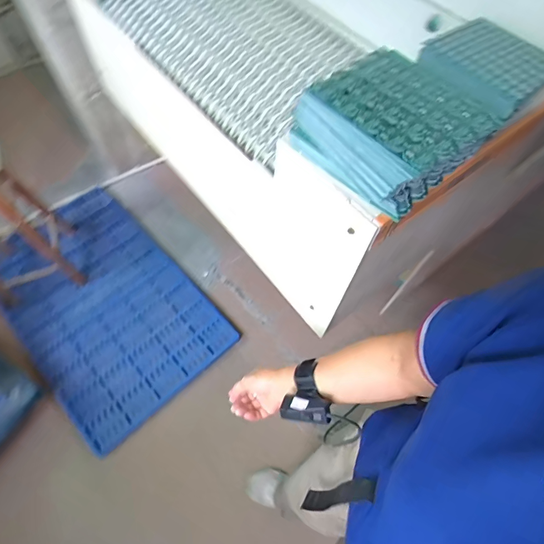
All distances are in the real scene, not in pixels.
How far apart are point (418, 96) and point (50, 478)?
1.448 metres

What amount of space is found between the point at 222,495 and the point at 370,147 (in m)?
1.084

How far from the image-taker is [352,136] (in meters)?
0.429

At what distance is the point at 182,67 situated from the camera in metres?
0.768

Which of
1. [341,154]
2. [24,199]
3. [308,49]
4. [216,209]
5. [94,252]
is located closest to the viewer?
[341,154]

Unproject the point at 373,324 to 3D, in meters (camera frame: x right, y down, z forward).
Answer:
(0.391, 0.200, 1.424)

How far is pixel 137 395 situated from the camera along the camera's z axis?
1.277 metres

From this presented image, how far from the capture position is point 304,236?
0.643m

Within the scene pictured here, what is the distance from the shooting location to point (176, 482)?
109.6 centimetres

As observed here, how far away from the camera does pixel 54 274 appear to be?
152.9 cm

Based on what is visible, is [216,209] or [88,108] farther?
[88,108]

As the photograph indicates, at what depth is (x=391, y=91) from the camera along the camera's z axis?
0.455 meters

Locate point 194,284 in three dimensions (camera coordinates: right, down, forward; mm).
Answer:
(-311, 50, 1485)

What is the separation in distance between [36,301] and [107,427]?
1.970 feet

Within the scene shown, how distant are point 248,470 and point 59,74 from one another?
1.643m

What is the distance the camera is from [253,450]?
1223 millimetres

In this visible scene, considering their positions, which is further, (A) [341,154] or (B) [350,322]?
(B) [350,322]

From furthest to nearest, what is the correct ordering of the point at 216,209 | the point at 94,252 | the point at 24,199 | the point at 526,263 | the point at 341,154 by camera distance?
the point at 526,263
the point at 94,252
the point at 24,199
the point at 216,209
the point at 341,154

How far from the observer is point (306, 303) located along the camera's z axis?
772mm

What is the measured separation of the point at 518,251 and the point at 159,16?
5.833 ft

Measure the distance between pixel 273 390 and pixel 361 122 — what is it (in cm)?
43.3

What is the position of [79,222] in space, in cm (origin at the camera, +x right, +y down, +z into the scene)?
(-80.9, -20.7, 155.3)

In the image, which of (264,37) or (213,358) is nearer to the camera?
(264,37)
